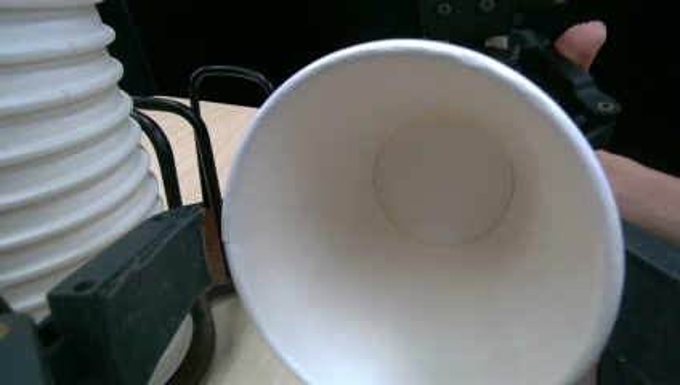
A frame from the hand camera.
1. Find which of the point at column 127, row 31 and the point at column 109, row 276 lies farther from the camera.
The point at column 127, row 31.
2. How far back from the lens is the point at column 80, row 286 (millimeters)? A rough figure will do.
51 mm.
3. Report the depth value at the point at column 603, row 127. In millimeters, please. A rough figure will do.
140 mm.
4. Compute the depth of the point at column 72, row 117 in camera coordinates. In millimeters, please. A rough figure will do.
104 mm.
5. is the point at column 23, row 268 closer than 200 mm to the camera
Yep.
